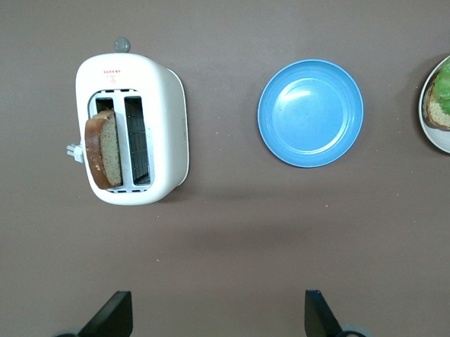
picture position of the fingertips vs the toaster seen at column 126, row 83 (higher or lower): lower
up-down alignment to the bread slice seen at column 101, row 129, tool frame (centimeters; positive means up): 11.6
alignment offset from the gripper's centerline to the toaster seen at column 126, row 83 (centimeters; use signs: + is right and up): -14.5, 18.2
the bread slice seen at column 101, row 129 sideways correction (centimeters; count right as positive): -16.8
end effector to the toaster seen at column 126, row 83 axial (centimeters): 26.0
